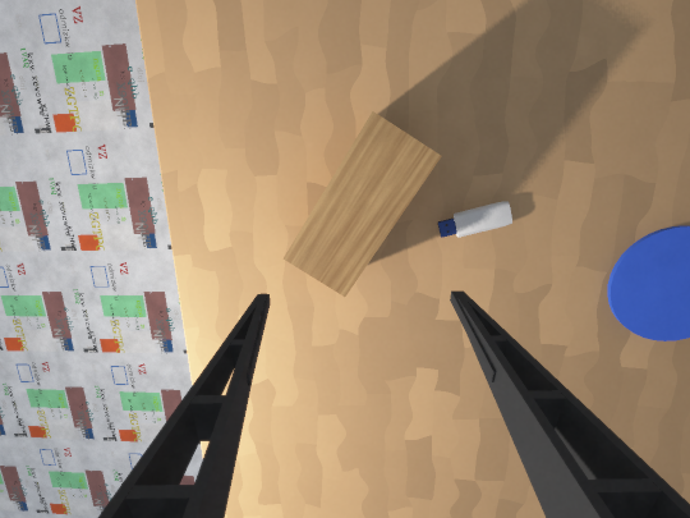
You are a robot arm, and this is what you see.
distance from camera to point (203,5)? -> Approximately 26.9 cm
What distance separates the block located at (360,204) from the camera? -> Approximately 24.8 cm
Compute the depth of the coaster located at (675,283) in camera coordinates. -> Approximately 30.1 cm
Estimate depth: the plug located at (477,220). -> Approximately 29.2 cm
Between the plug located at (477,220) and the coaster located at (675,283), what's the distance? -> Approximately 15.6 cm
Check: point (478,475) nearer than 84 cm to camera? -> Yes
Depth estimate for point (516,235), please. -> Approximately 30.2 cm
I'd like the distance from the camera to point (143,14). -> Approximately 27.3 cm
